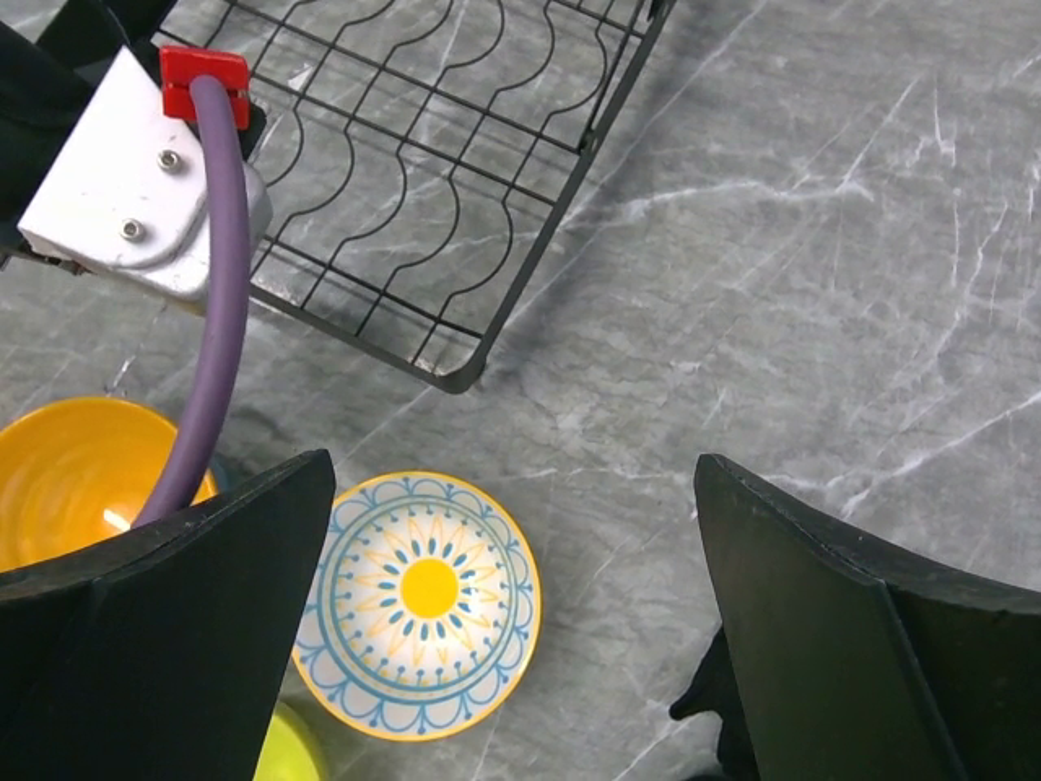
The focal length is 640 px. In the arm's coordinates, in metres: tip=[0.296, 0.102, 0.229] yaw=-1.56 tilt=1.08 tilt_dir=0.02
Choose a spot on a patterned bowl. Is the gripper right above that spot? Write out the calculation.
Patterned bowl: at (417, 635)
Going straight down, the gripper lands at: (530, 498)
Offset right in the picture ≈ -0.060 m
Offset up in the picture ≈ -0.073 m
Picture right, in the arm's axes = (cos(yaw), sin(yaw)) = (cos(-1.56), sin(-1.56)) = (0.011, -1.000)
Picture up, in the arm's axes = (-sin(yaw), cos(yaw)) = (1.000, 0.011)
Move = offset right × picture right + offset up × picture up = -0.060 × (0.011, -1.000) + (-0.073) × (1.000, 0.011) = (-0.074, 0.059) m
Target = tip + move = (0.296, 0.102) + (-0.074, 0.059) = (0.222, 0.161) m
Length of the move = √((-0.074)² + 0.059²) = 0.095 m
Lined up (within 0.02 m)? 0.095 ≥ 0.02, so no
